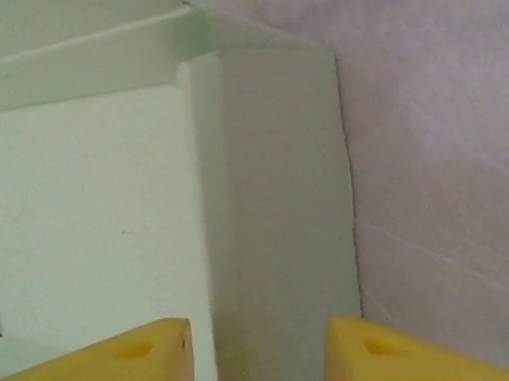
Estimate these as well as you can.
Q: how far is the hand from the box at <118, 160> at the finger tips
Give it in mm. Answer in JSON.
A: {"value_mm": 85}
